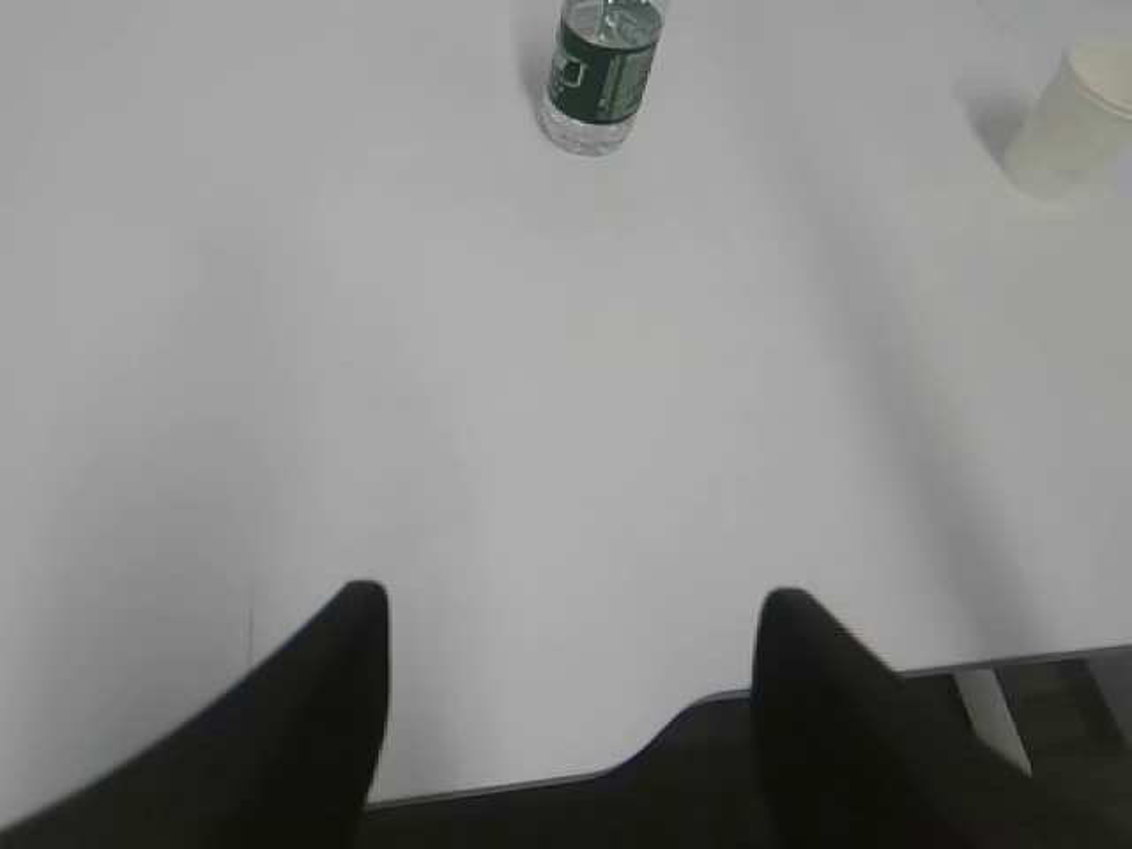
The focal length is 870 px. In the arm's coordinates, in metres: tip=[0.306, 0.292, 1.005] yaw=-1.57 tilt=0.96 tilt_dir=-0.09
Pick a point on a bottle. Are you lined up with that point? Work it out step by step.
Bottle: pixel (607, 36)
Spot straight below the gripper: (484, 847)
Gap right in the image ≈ 0.040 m
Gap up in the image ≈ 0.390 m
Image right, in the arm's axes = (cos(yaw), sin(yaw)) = (cos(-1.57), sin(-1.57)) = (0.001, -1.000)
Image up, in the arm's axes = (-sin(yaw), cos(yaw)) = (1.000, 0.001)
Move = gap right × image right + gap up × image up = 0.040 × (0.001, -1.000) + 0.390 × (1.000, 0.001) = (0.390, -0.040) m
New position = tip + move = (0.306, 0.292) + (0.390, -0.040) = (0.696, 0.252) m
Distance to move = √(0.390² + (-0.040)²) = 0.392 m
Lined up (within 0.02 m)? 0.392 ≥ 0.02, so no
